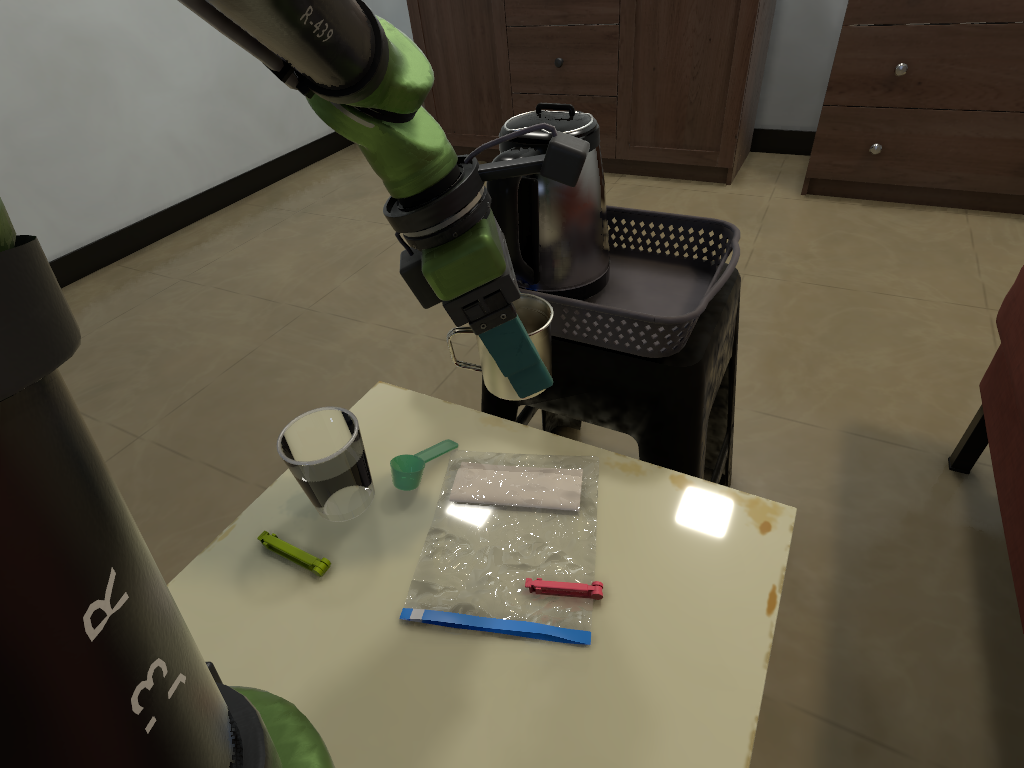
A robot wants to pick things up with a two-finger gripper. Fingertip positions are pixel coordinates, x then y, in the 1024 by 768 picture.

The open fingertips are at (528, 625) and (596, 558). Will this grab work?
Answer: No

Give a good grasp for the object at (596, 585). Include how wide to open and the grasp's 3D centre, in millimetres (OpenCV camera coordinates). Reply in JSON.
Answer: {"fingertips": [[563, 608], [565, 576]], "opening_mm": 31, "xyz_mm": [46, 185, 499]}

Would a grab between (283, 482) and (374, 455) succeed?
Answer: Yes

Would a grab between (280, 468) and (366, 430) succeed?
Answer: Yes

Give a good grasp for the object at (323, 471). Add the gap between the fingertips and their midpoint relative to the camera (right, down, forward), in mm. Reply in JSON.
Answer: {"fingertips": [[282, 474], [370, 436]], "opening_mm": 90, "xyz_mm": [-184, 71, 560]}

